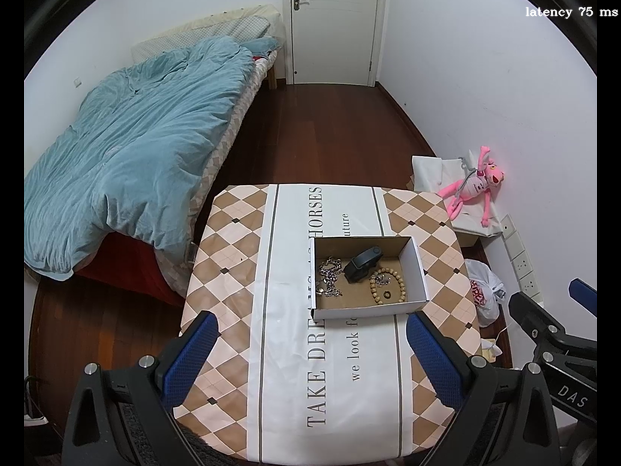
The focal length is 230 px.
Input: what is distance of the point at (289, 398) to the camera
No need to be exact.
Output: 29 cm or so.
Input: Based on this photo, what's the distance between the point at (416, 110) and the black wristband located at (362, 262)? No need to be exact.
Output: About 155 cm, straight-line.
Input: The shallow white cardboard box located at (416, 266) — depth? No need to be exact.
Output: The shallow white cardboard box located at (416, 266) sits about 35 cm away.
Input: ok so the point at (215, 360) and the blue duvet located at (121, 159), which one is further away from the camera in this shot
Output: It would be the blue duvet located at (121, 159).
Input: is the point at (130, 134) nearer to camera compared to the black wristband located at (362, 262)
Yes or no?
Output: No.
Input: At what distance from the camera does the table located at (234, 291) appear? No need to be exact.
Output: Roughly 39 cm.
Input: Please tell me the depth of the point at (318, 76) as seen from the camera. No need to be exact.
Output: I'd say 199 cm.
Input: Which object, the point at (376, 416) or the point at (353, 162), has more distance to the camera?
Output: It would be the point at (353, 162).
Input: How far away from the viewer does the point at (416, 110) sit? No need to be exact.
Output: That's 138 cm.
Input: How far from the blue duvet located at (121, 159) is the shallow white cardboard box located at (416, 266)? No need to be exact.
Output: Close to 64 cm.
